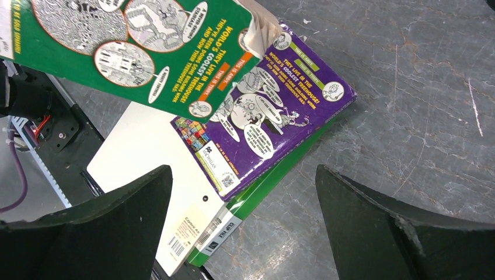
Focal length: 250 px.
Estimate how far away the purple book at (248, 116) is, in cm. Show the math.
True span ≈ 19.4 cm
Opposite edges: (196, 159), (320, 59)
Span in pixels = √((320 - 196)² + (159 - 59)²) = 159 px
Distance from the camera = focal length · true span / span in pixels = 250 · 19.4 / 159 = 30.5 cm
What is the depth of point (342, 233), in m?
0.11
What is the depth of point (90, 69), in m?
0.20
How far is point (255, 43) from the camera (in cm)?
19.7
